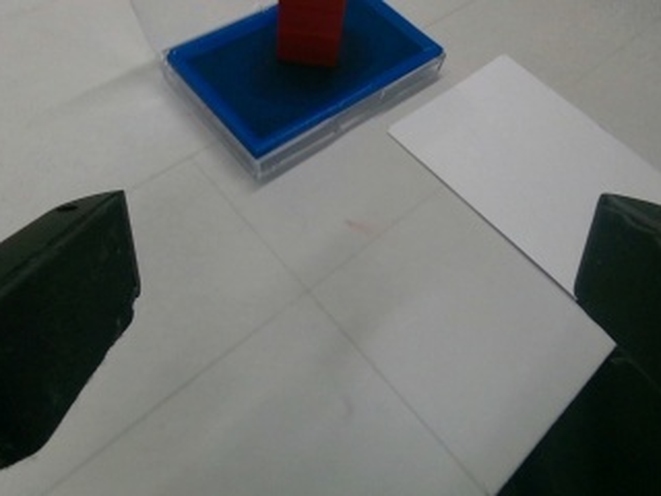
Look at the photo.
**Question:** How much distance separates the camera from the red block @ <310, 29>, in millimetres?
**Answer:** 229 mm

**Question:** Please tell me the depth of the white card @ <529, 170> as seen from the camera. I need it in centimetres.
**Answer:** 24.3 cm

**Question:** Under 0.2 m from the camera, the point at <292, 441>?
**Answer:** Yes

